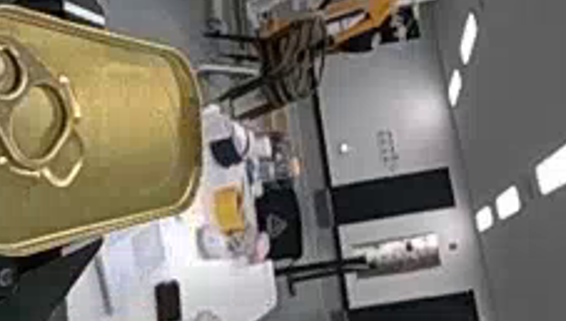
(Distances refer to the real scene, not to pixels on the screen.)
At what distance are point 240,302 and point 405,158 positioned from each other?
7.290 meters

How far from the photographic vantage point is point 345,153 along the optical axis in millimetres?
8565

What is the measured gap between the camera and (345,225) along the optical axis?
28.157 ft

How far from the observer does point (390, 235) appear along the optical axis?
27.885 feet

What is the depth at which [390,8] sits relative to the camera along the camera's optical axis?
6094 millimetres

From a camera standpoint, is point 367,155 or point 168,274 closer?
point 168,274

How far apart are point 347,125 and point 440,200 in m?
1.877

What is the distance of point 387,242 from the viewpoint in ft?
27.869

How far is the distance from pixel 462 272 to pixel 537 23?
4.817 metres

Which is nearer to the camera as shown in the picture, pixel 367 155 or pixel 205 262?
pixel 205 262

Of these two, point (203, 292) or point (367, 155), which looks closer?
point (203, 292)

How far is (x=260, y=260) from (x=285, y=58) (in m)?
2.581

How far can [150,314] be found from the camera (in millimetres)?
965

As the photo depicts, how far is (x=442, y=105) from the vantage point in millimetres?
8390

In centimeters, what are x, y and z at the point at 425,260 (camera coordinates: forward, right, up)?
(842.9, 223.4, -155.5)

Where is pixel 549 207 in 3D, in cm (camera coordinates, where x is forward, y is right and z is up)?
(520.3, 264.9, -47.3)

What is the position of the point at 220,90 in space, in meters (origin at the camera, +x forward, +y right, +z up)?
(4.289, -0.481, 0.555)

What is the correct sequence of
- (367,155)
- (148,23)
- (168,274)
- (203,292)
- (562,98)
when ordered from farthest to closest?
(367,155) → (562,98) → (148,23) → (203,292) → (168,274)

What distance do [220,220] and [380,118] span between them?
7.369m

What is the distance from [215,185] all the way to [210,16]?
305.8cm

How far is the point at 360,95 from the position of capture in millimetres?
8529

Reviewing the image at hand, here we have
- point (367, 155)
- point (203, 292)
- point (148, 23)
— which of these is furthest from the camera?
point (367, 155)

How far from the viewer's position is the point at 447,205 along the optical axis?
27.652 ft
